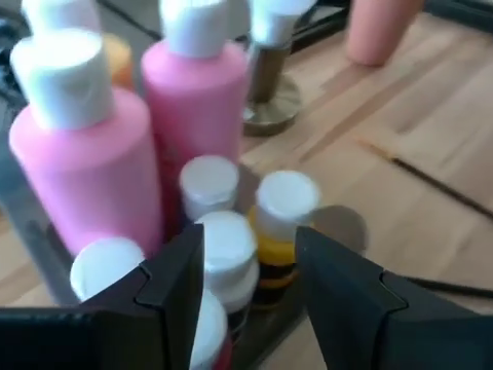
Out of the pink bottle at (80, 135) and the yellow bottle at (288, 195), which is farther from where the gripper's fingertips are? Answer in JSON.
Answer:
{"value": "pink bottle"}
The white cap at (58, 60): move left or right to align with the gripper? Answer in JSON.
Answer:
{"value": "right"}
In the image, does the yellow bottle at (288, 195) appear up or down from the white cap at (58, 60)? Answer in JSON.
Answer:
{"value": "down"}
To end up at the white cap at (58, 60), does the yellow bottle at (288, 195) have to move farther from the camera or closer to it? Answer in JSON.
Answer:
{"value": "closer"}
